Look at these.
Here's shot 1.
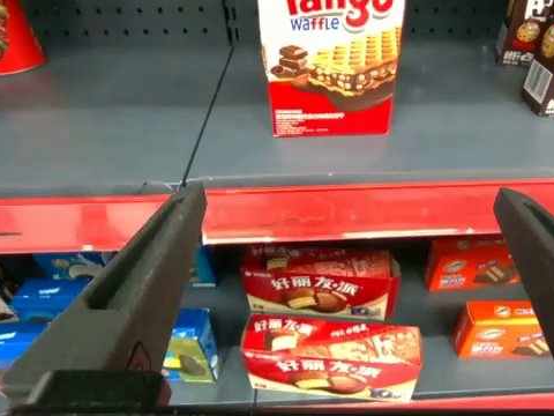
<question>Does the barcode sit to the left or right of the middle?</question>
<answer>Right</answer>
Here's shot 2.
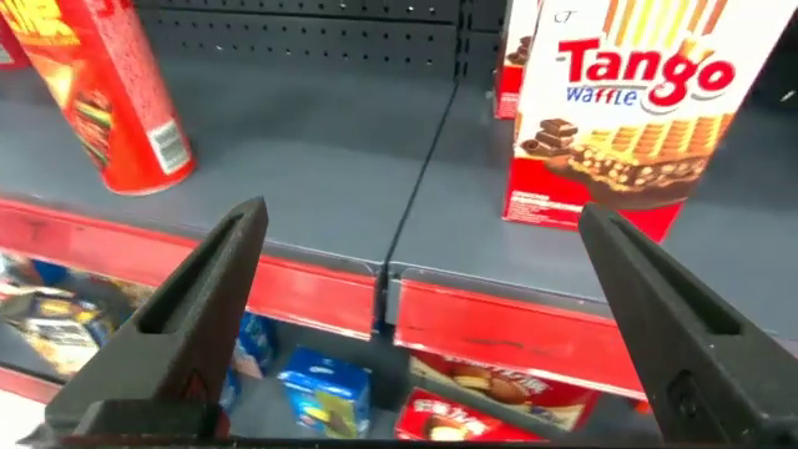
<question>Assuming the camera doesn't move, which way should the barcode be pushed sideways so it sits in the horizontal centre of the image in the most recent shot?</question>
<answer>Right</answer>
